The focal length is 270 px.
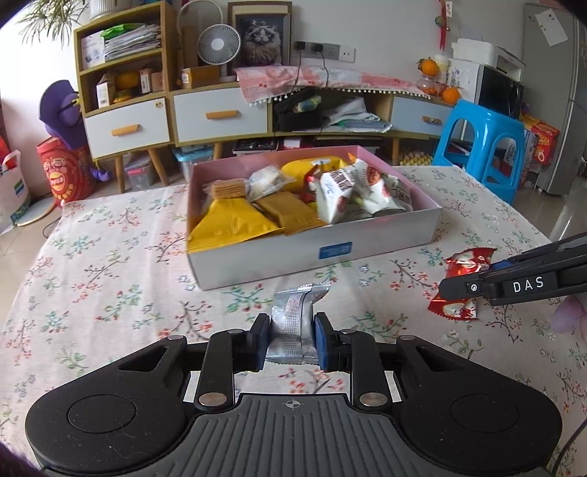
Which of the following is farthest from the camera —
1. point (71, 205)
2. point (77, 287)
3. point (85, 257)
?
point (71, 205)

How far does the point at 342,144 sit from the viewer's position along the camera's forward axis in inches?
44.70

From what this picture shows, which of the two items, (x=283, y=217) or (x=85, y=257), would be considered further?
(x=85, y=257)

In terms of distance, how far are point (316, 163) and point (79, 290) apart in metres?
0.32

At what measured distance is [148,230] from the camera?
0.994 feet

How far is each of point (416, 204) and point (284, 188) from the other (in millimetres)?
155

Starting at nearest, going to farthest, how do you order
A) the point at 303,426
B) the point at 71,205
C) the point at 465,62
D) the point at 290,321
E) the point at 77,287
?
the point at 303,426 < the point at 290,321 < the point at 77,287 < the point at 71,205 < the point at 465,62

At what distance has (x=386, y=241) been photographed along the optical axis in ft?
0.85

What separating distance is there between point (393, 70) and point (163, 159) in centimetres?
123.7

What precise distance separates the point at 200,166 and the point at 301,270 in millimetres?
213

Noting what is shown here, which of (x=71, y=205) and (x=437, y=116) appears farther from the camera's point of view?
(x=437, y=116)

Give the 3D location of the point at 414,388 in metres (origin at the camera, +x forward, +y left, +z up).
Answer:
(0.067, -0.034, -0.039)

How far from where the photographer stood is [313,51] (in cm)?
103.7

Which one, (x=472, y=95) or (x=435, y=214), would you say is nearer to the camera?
(x=435, y=214)

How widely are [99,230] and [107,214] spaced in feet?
0.12

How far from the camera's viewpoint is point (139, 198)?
36.1 centimetres

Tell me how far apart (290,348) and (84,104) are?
3.995 ft

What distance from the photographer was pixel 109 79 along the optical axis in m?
0.75

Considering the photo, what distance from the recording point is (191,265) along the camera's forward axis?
0.692ft

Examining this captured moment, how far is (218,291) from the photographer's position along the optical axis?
233 mm

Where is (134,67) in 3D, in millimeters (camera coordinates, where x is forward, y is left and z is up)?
(826, 689, 803)

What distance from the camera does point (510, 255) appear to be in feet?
0.92

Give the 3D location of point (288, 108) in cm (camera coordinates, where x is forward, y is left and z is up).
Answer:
(96.8, 2.4, 57.0)
